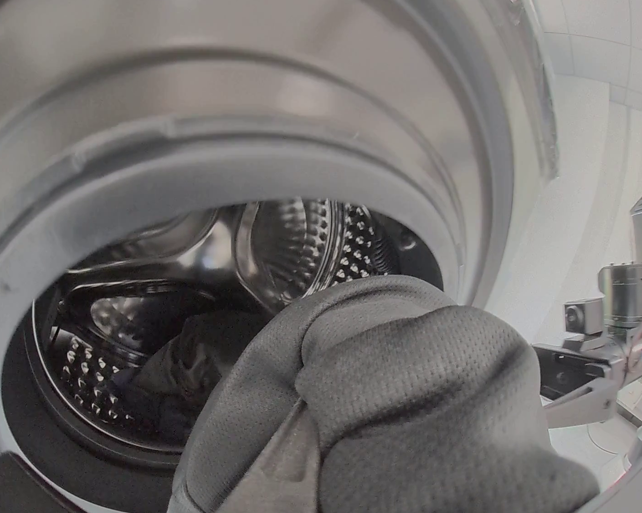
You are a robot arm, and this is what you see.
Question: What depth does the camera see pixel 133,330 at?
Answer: Around 314 mm

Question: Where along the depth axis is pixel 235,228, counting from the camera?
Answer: Around 330 mm

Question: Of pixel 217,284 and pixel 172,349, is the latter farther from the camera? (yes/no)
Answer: No

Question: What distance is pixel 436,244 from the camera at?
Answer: Around 105 mm

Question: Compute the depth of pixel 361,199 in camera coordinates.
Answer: Around 66 mm

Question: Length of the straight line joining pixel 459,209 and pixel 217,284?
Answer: Around 337 mm

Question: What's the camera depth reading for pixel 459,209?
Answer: Around 117 mm

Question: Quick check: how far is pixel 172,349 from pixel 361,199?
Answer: Around 338 mm

